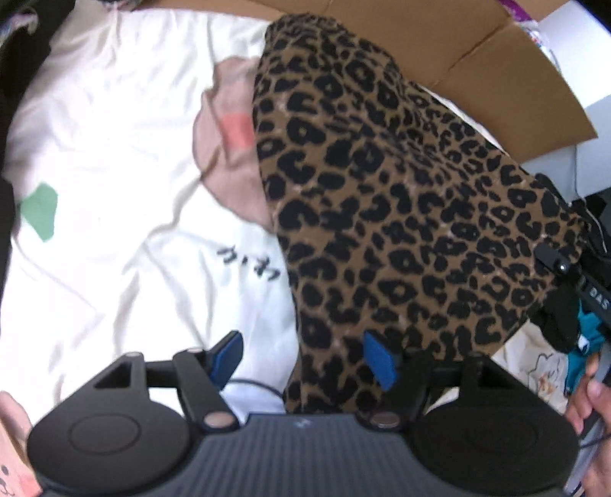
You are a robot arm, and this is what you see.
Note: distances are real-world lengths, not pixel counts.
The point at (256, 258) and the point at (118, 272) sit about 11.4 centimeters from each other.
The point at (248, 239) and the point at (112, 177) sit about 13.7 centimeters from each other.
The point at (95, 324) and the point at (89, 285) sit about 3.1 centimeters from each other.
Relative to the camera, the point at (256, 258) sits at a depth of 22.6 centimeters.
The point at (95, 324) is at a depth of 17.0 centimeters.
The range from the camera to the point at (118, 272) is 18.3 centimeters.
